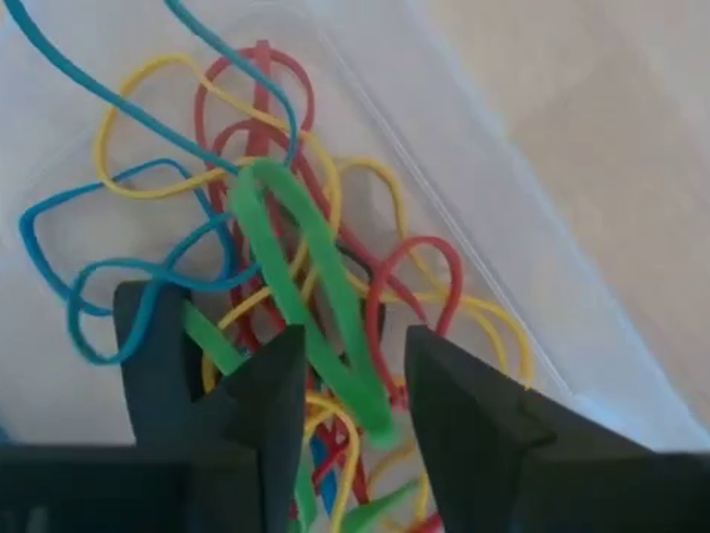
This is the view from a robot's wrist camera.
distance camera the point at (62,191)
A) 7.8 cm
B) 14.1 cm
B
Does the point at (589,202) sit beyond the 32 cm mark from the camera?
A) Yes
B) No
B
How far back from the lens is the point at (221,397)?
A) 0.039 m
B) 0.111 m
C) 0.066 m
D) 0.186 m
C
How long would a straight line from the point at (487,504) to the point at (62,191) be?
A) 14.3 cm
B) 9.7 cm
A
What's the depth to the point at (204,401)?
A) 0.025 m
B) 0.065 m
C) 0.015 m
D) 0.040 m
B
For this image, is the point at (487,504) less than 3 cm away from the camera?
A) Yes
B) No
B
